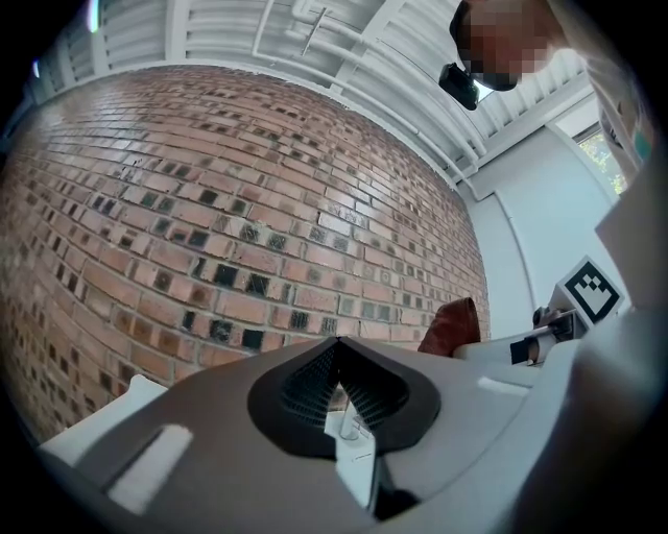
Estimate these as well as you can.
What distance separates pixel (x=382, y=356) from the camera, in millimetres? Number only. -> 79
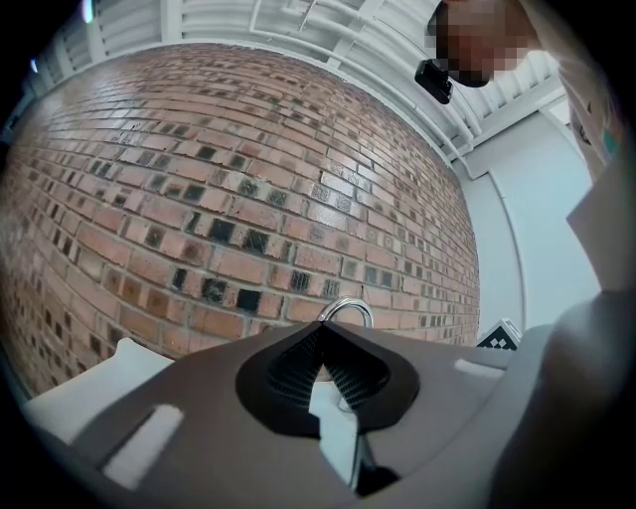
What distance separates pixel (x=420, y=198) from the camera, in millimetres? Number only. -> 636
